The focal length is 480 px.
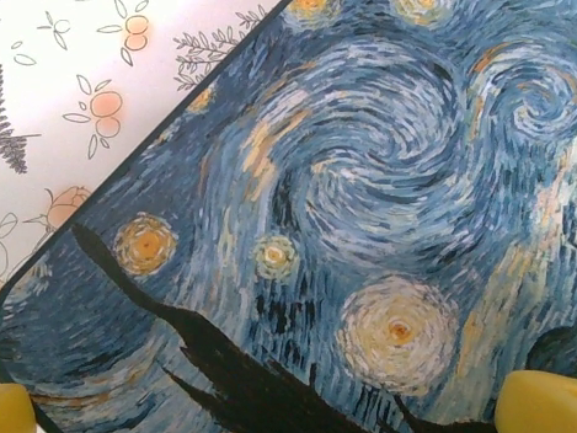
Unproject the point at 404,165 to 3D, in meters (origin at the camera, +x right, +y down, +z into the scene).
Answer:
(0.030, -0.013, 0.127)

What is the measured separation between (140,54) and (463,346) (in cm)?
16.1

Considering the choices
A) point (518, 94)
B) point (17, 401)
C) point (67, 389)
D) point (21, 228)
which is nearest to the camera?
point (17, 401)

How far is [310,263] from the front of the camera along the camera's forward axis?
120mm

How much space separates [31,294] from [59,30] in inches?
5.17

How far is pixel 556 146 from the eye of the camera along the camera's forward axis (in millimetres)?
130

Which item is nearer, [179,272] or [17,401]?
[17,401]

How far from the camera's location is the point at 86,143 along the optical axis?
0.18 meters

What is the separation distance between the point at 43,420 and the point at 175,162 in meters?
0.07

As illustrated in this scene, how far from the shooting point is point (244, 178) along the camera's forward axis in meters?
0.12

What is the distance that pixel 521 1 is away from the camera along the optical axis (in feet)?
0.46

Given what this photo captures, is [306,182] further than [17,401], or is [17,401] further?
[306,182]

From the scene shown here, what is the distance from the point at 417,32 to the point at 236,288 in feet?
0.29

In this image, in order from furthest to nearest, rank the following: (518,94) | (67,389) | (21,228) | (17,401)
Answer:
(21,228) > (518,94) > (67,389) > (17,401)

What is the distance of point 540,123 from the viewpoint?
132 mm

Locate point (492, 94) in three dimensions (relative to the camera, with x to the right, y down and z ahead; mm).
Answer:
(55, -33, 134)

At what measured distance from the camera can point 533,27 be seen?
139mm

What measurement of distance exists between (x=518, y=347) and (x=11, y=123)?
0.19 metres

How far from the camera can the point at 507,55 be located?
137 mm

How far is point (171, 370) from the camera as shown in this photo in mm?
110

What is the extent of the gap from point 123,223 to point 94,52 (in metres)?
0.11

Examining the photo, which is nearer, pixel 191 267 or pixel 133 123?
pixel 191 267

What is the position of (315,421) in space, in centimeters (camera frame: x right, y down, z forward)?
(0.6, 4.7, 10.9)
